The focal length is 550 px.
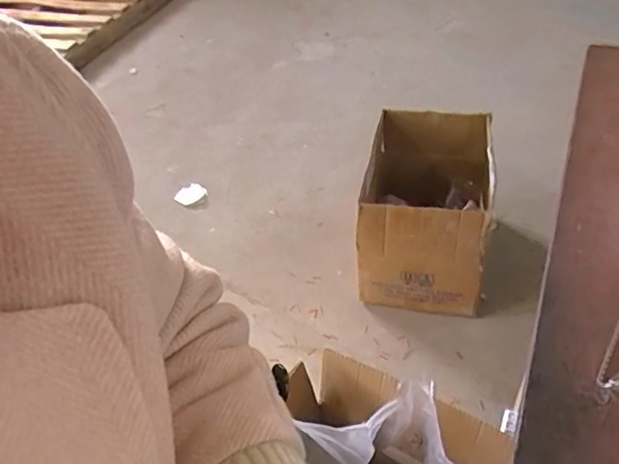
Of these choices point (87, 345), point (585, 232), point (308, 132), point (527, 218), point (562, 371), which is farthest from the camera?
point (308, 132)

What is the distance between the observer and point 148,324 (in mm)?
257

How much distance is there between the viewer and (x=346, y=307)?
1.327 metres

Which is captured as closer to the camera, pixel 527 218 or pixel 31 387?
pixel 31 387

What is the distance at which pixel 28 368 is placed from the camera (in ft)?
0.690

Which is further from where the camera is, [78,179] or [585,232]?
[585,232]

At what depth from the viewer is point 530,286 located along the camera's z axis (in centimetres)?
149.6

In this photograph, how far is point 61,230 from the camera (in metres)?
0.233

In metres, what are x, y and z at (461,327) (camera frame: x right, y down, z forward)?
(0.349, 0.220, 1.260)

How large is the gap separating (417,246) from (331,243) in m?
0.397

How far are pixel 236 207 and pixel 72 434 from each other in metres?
1.461

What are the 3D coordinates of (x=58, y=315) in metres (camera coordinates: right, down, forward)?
(-0.105, 0.035, 0.228)

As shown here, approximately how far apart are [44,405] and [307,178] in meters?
1.538

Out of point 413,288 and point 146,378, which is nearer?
point 146,378

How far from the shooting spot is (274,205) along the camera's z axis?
159.2 centimetres

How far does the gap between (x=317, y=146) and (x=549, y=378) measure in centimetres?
151.3

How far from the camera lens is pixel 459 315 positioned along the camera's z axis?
1270mm

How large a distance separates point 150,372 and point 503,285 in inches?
56.94

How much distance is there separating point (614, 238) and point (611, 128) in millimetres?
147

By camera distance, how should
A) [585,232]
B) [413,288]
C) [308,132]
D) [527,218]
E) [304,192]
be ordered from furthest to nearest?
[308,132]
[304,192]
[527,218]
[413,288]
[585,232]

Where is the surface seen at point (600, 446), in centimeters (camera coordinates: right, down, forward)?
(17.5, 12.9, 32.9)

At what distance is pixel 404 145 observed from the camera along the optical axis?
1419 mm

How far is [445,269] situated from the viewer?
114.8 cm
